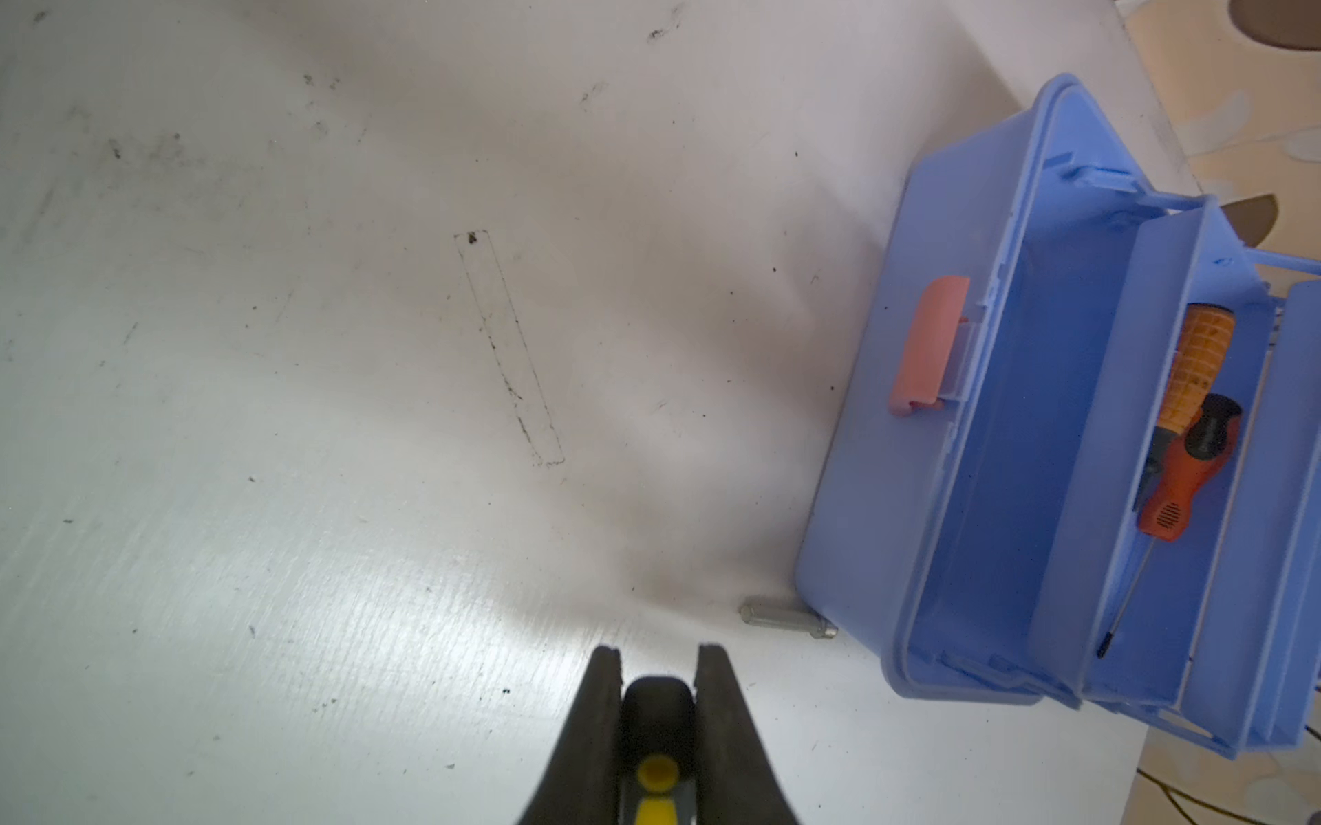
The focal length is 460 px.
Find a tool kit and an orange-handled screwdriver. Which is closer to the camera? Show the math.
Tool kit: at (1061, 540), depth ≈ 22.6 cm
Orange-handled screwdriver: at (1194, 459), depth ≈ 25.0 cm
Compare the depths: 22.6 < 25.0
Closer to the camera: tool kit
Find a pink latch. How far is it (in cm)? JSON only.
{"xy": [938, 316], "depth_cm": 18.1}
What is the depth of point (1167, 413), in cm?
23.2
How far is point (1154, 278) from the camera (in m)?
0.227
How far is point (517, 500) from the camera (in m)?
0.187
